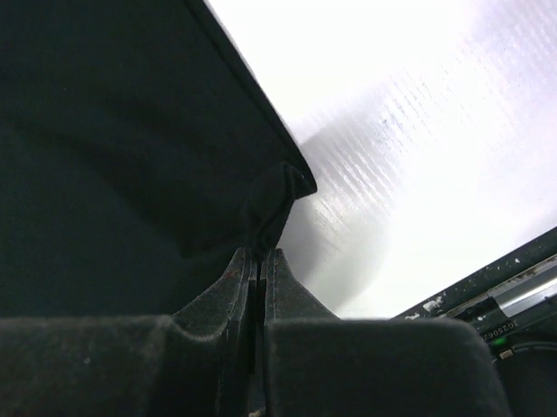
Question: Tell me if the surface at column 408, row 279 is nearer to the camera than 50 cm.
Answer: yes

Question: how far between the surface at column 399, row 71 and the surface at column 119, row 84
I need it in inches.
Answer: 5.6 in

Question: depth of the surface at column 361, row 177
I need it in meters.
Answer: 0.187 m

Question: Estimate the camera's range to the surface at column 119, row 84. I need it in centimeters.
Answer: 18.4 cm

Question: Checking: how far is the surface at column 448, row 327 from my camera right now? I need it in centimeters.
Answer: 3.3 cm

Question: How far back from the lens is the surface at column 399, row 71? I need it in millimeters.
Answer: 165 mm

